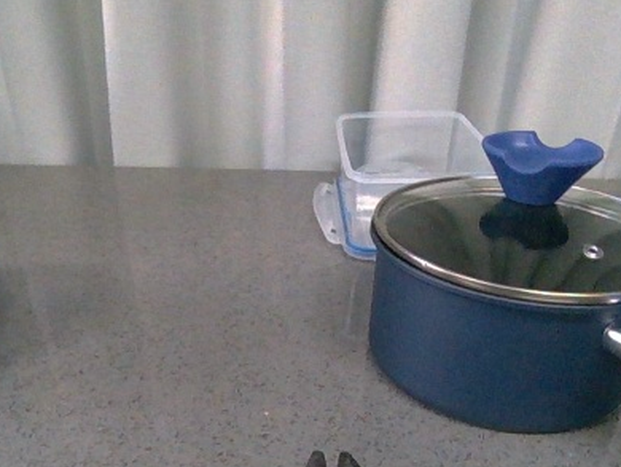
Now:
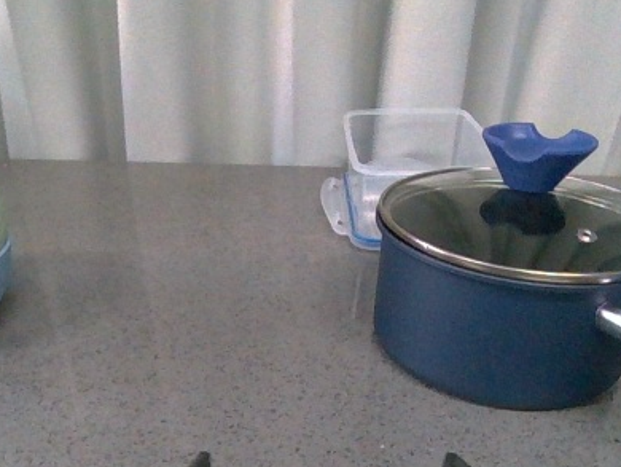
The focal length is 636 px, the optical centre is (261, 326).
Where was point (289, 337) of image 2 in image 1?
[280, 354]
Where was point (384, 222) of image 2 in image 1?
[380, 236]
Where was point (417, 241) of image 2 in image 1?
[414, 257]
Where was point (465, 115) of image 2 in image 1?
[461, 119]
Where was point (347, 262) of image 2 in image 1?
[341, 272]
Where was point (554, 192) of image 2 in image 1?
[557, 202]
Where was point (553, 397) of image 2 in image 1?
[557, 420]
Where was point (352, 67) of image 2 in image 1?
[345, 69]
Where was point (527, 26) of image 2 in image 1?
[524, 25]
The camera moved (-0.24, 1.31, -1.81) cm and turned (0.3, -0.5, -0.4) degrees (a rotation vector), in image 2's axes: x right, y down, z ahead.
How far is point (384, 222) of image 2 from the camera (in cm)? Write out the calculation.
Same point in image 1: (380, 236)
Lens distortion: small
Corrected for the turn = (380, 236) rotated by (-0.3, 0.5, 0.4) degrees = (386, 240)
Disparity in y = 240 − 222 = 18 px
Pixels from centre = 240 − 326 = -86 px
Depth = (focal length × move down − pixels from centre × move ahead) / disparity = (636 × 1.31 − (-86) × (-1.81)) / 18 = (833.16 − 155.66) / 18 = 677.5 / 18 = 37.6 cm
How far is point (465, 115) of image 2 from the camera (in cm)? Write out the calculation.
Same point in image 1: (461, 119)
Lens distortion: small
Corrected for the turn = (461, 119) rotated by (-0.3, 0.5, 0.4) degrees = (468, 124)
Disparity in y = 124 − 115 = 9 px, too small to triangulate
Estimated depth ≈ 69.1 cm
